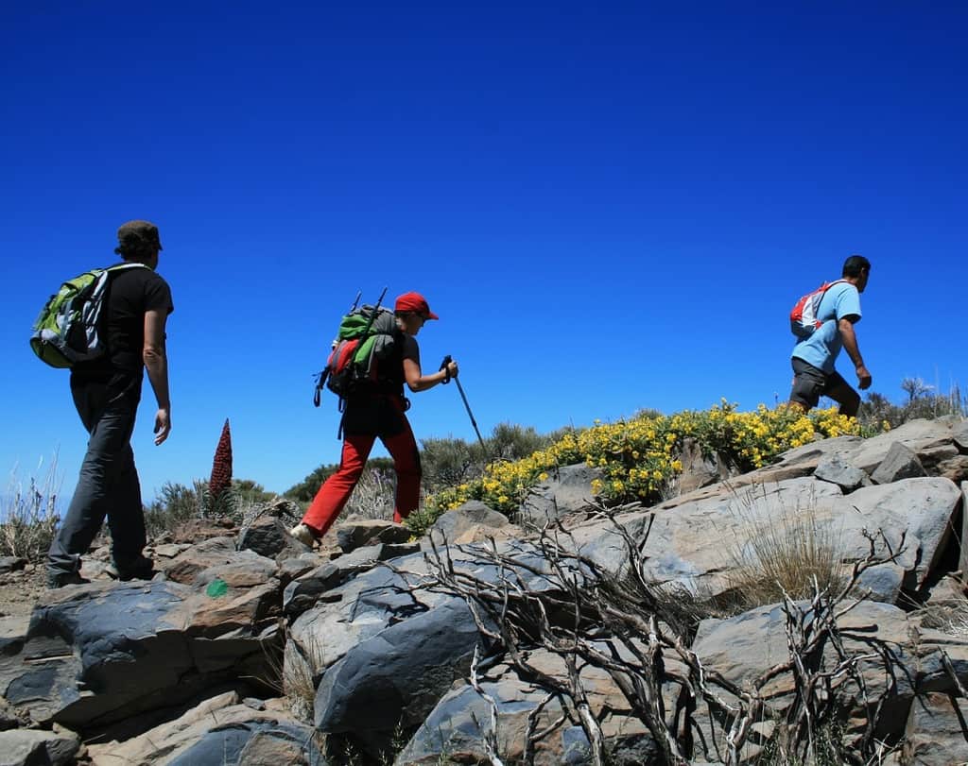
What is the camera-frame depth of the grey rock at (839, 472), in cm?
539.8
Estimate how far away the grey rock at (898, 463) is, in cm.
528.5
